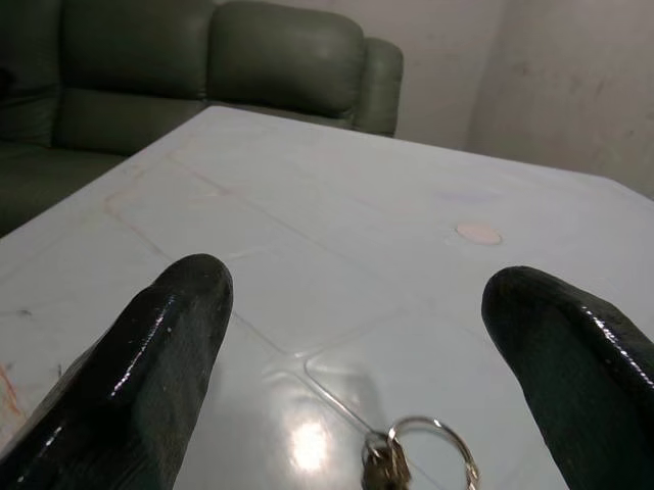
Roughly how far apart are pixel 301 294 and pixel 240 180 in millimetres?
210

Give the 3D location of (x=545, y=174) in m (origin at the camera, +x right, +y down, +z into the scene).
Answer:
(0.416, -0.136, 0.813)

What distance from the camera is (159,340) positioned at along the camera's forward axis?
0.065 meters

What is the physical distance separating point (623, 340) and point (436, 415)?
15.9 centimetres

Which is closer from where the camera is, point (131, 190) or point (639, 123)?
point (131, 190)

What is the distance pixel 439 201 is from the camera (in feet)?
1.620

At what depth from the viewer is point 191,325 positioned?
0.075m

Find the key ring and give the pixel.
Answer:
[429, 448]

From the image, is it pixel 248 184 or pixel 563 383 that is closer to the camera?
pixel 563 383

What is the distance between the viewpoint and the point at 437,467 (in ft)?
0.599

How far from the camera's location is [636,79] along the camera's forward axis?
867 millimetres

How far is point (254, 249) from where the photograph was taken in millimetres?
322

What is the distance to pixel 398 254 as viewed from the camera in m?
0.353

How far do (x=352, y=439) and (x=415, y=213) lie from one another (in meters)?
0.293

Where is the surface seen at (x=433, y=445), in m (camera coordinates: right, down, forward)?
(0.046, 0.095, 0.192)

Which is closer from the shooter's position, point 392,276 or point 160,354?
point 160,354

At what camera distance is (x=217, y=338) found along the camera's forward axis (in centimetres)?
9.3

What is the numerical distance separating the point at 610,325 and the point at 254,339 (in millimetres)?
193
